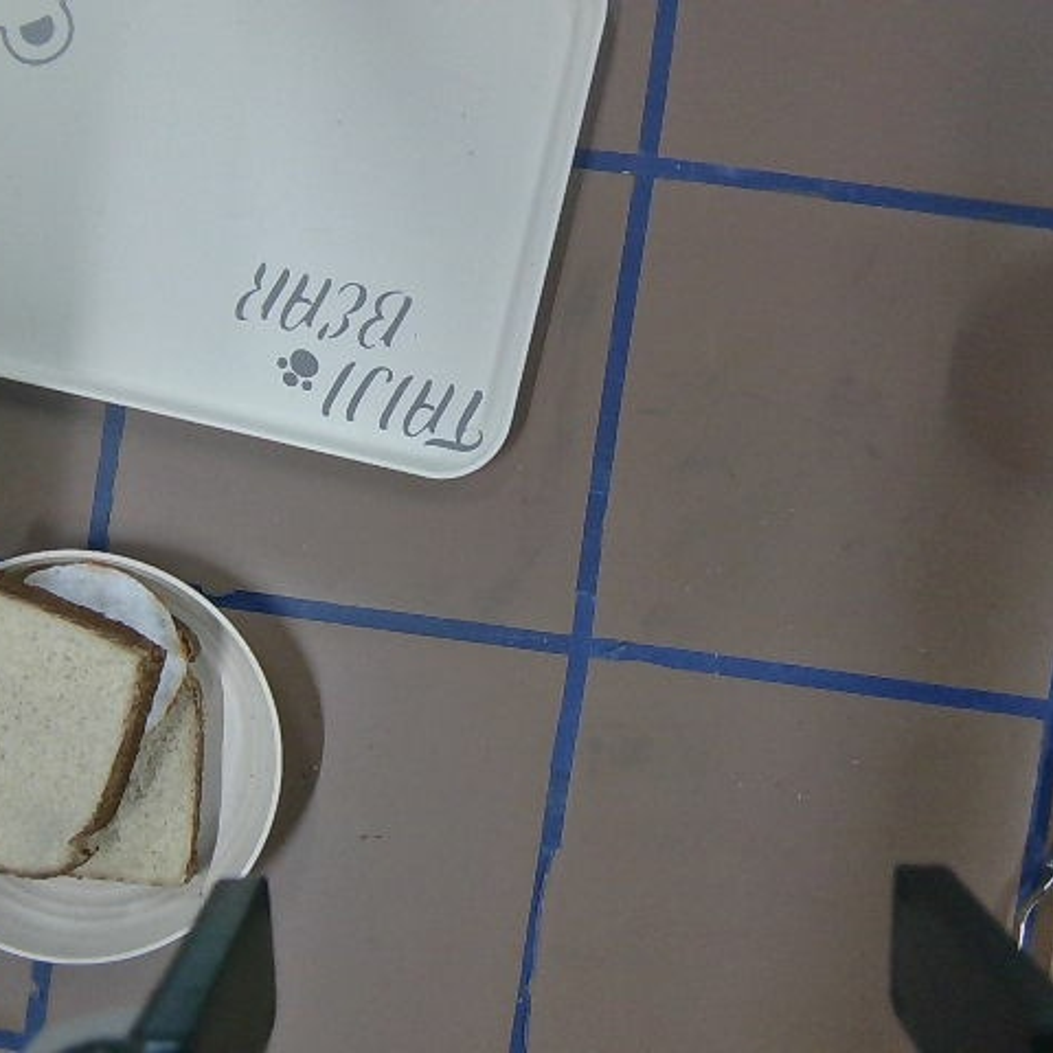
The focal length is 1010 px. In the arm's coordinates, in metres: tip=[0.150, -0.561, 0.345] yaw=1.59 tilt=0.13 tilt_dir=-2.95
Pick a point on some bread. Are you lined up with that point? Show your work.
Bread: pixel (29, 729)
Where the gripper would land: (544, 670)
Gap right in the picture ≈ -0.239 m
Gap up in the picture ≈ -0.019 m
Picture right, in the arm's axes = (cos(yaw), sin(yaw)) = (cos(1.59), sin(1.59)) = (-0.019, 1.000)
Picture up, in the arm's axes = (-sin(yaw), cos(yaw)) = (-1.000, -0.019)
Move = gap right × picture right + gap up × picture up = -0.239 × (-0.019, 1.000) + (-0.019) × (-1.000, -0.019) = (0.024, -0.239) m
Goal = tip + move = (0.150, -0.561) + (0.024, -0.239) = (0.174, -0.800) m
Length of the move = √(0.024² + (-0.239)²) = 0.240 m
Lined up (within 0.02 m)? 0.240 ≥ 0.02, so no
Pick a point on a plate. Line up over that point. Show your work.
Plate: pixel (60, 920)
Where the gripper would land: (544, 670)
Gap right in the picture ≈ -0.244 m
Gap up in the picture ≈ -0.121 m
Picture right, in the arm's axes = (cos(yaw), sin(yaw)) = (cos(1.59), sin(1.59)) = (-0.019, 1.000)
Picture up, in the arm's axes = (-sin(yaw), cos(yaw)) = (-1.000, -0.019)
Move = gap right × picture right + gap up × picture up = -0.244 × (-0.019, 1.000) + (-0.121) × (-1.000, -0.019) = (0.126, -0.242) m
Goal = tip + move = (0.150, -0.561) + (0.126, -0.242) = (0.276, -0.803) m
Length of the move = √(0.126² + (-0.242)²) = 0.273 m
Lined up before the move (within 0.02 m)? 0.273 ≥ 0.02, so no
